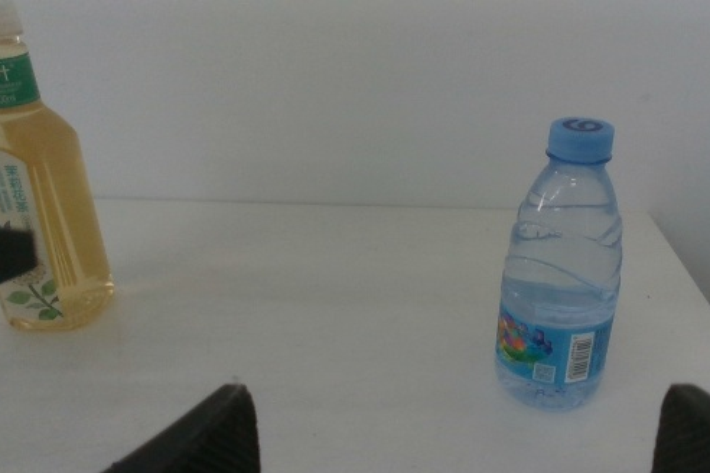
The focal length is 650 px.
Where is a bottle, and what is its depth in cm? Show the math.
Location: (562, 268)
Opposite edges: (538, 405), (590, 120)
Apparent span = sqrt((590 - 538)^2 + (405 - 120)^2) = 290 px
Real span: about 16.0 cm
Depth = focal length * real span / apparent span = 650 * 16.0 / 290 = 35.9 cm
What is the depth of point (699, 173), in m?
0.63
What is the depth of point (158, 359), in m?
0.41
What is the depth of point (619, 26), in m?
0.56
